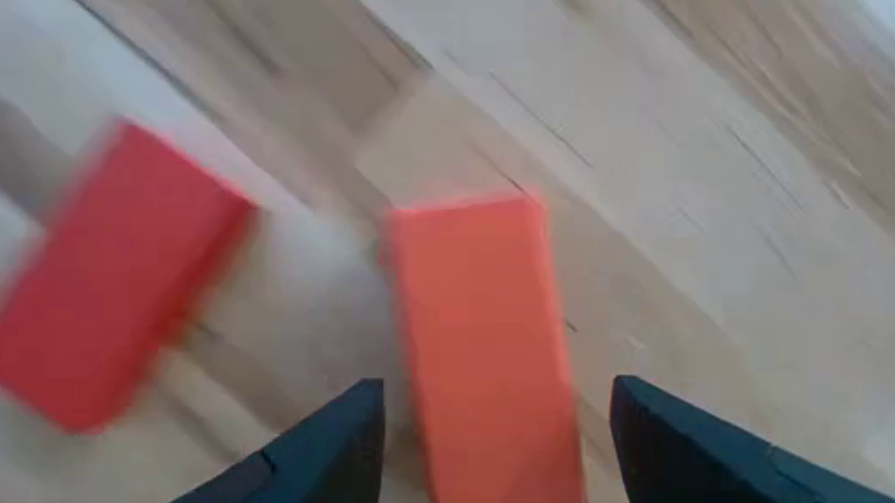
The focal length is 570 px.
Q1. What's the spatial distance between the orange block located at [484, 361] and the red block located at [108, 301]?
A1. 7.9 cm

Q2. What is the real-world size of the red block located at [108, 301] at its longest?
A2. 6.1 cm

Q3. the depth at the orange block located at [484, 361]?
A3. 10.0 cm

